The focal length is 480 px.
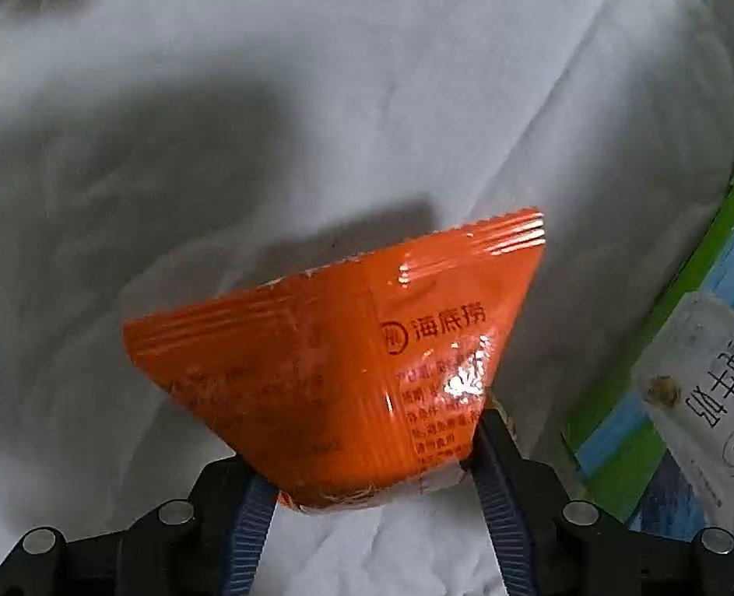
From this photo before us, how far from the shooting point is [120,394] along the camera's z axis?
0.14 meters

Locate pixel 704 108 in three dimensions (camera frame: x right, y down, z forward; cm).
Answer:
(10.8, -6.1, 11.7)

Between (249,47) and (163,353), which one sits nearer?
(163,353)

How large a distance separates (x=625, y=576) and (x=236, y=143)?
0.13 metres

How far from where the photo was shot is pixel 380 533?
167 mm

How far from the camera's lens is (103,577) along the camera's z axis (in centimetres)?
6.1

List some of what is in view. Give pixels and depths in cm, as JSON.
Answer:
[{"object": "white cloth", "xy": [457, 96], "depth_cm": 11.6}, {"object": "orange sachet", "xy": [356, 361], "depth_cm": 8.4}]

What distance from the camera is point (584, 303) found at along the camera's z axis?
13.9 centimetres

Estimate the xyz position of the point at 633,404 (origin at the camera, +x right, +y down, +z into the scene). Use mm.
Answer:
(76, 31, 121)

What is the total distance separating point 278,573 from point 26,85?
0.655ft

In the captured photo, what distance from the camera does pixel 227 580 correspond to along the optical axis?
65 millimetres

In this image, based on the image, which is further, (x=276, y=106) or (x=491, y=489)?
(x=276, y=106)

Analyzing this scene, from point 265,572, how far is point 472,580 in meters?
0.09

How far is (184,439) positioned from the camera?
14.8 cm

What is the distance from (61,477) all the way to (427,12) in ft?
0.67

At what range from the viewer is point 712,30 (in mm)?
107

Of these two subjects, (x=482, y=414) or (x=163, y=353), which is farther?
(x=482, y=414)

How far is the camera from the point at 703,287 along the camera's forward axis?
115 millimetres
